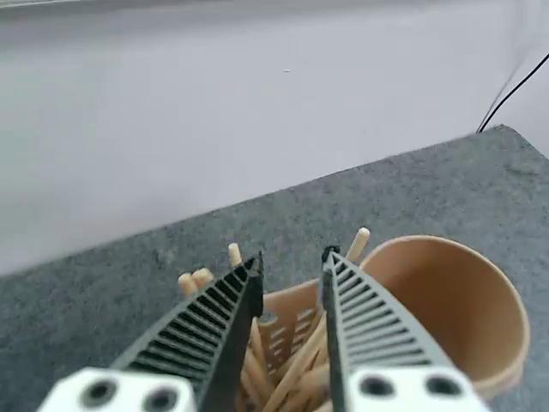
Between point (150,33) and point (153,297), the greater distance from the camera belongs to point (153,297).
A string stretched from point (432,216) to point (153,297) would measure 32.4 cm.
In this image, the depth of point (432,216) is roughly 45.9 cm.
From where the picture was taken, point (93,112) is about 30.5 cm away.
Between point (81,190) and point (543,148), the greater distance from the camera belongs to point (543,148).
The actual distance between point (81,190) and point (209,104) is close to 14.0 cm.
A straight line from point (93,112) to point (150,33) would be 7.7 cm long.
